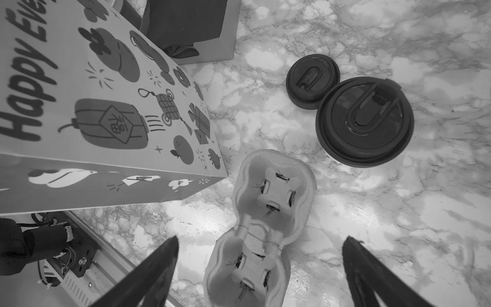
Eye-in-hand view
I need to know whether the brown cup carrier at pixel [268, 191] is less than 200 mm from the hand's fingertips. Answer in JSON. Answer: {"estimate": true}
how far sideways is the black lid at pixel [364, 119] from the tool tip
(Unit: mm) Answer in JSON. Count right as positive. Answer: {"right_mm": 102}
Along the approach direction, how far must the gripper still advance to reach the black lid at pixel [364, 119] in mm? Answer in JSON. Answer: {"estimate_mm": 96}
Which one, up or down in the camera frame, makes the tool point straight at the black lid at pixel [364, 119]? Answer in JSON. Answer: {"estimate": "up"}
